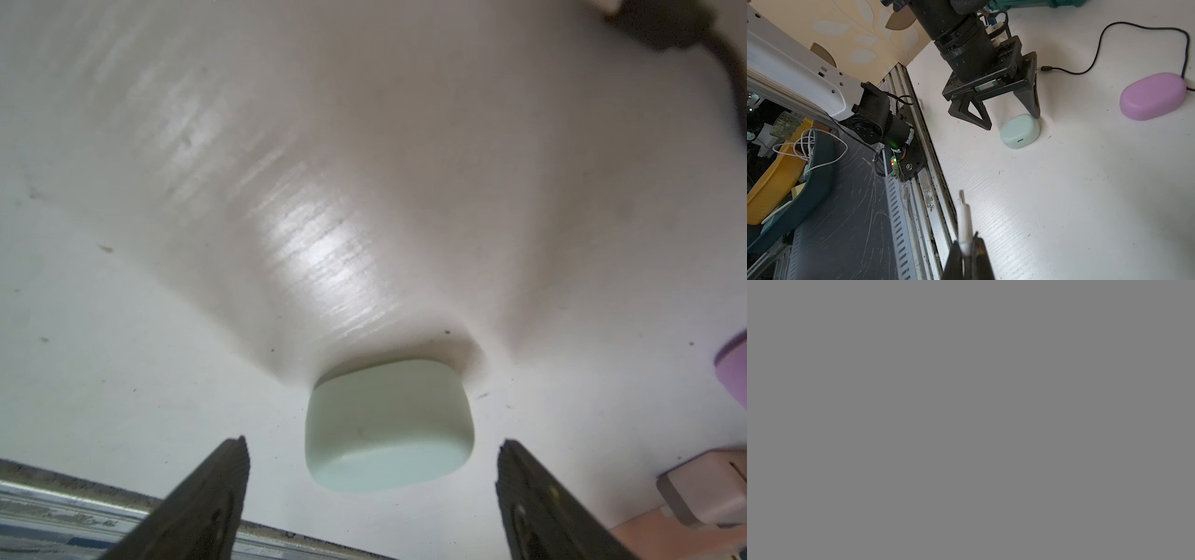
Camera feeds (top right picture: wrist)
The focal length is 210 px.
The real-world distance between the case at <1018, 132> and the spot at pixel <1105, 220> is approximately 14 cm.
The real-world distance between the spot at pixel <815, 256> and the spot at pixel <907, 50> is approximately 58 cm.
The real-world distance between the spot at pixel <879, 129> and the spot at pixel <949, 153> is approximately 14 cm.
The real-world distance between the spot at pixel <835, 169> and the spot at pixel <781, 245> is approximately 23 cm.
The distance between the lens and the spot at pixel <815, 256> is 50 cm.
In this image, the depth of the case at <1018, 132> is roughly 31 cm.
